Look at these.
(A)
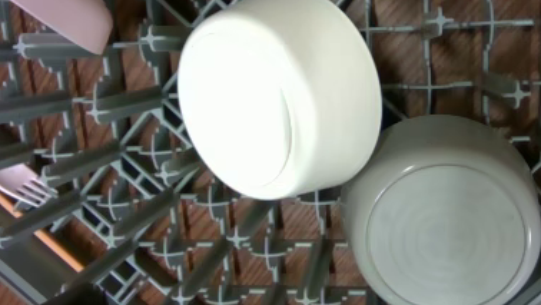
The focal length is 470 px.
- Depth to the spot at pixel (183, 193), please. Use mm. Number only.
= 352
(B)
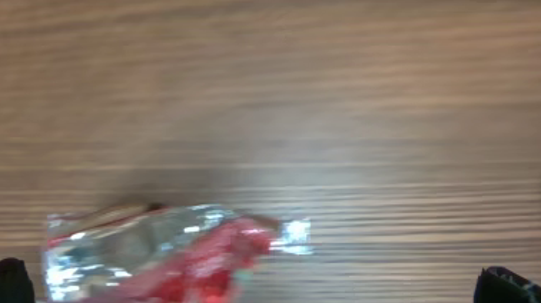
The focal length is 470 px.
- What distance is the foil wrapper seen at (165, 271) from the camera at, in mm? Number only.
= 259
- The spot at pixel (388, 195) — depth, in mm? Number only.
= 281
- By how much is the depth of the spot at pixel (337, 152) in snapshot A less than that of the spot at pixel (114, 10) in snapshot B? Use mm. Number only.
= 57
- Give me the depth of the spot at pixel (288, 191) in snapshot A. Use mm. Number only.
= 240
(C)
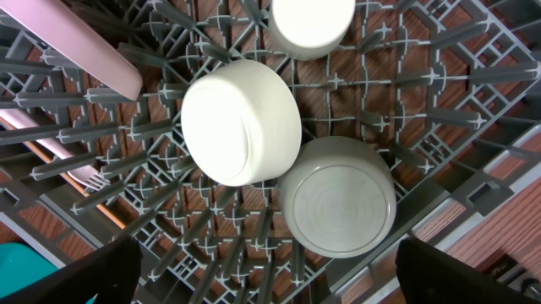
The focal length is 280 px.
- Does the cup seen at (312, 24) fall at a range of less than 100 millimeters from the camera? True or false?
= False
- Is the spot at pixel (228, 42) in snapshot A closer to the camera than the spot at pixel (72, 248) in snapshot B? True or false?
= True
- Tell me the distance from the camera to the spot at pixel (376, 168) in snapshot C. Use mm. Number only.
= 238
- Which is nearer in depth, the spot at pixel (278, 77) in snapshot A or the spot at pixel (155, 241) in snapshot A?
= spot at pixel (278, 77) in snapshot A
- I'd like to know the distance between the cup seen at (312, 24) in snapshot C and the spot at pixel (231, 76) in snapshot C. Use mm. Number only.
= 72
